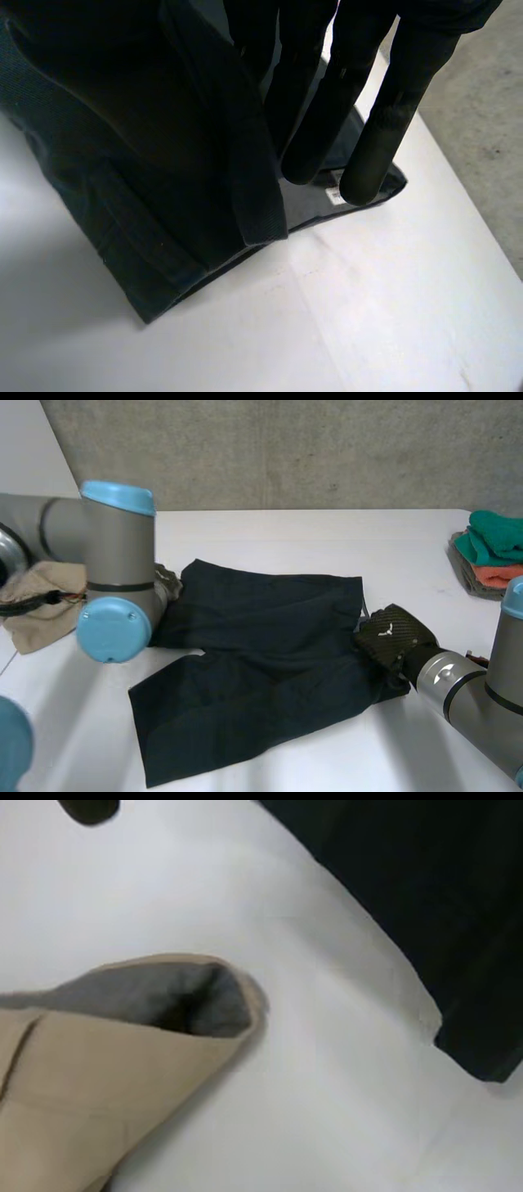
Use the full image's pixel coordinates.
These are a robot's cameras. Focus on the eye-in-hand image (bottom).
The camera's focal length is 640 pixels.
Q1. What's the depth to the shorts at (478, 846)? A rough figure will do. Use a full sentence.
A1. The z-distance from the camera to the shorts at (478, 846) is 21 cm.

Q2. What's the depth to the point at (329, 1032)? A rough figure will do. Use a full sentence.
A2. The z-distance from the camera to the point at (329, 1032) is 24 cm.

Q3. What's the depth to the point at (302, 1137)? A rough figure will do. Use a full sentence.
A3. The z-distance from the camera to the point at (302, 1137) is 23 cm.

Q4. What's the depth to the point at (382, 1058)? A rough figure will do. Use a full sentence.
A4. The z-distance from the camera to the point at (382, 1058) is 22 cm.

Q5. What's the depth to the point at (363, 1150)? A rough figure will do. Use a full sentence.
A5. The z-distance from the camera to the point at (363, 1150) is 22 cm.

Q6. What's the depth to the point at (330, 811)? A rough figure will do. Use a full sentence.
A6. The z-distance from the camera to the point at (330, 811) is 26 cm.

